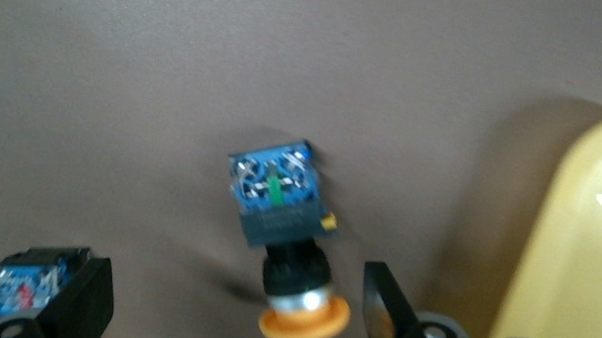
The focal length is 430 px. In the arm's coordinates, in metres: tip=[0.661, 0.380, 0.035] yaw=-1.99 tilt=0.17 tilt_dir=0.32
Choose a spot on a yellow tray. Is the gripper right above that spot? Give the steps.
Yellow tray: pixel (579, 258)
Spot straight below the gripper: (257, 240)
Offset right in the image ≈ 0.145 m
Offset up in the image ≈ -0.006 m
Image right, in the arm's axes = (cos(yaw), sin(yaw)) = (cos(-1.99), sin(-1.99)) = (-0.407, -0.913)
Image up, in the arm's axes = (-sin(yaw), cos(yaw)) = (0.913, -0.407)
Move = offset right × image right + offset up × image up = 0.145 × (-0.407, -0.913) + (-0.006) × (0.913, -0.407) = (-0.064, -0.130) m
New position = tip + move = (0.661, 0.380) + (-0.064, -0.130) = (0.597, 0.250) m
Distance to move = √((-0.064)² + (-0.130)²) = 0.145 m
Lined up (within 0.02 m)? 0.145 ≥ 0.02, so no
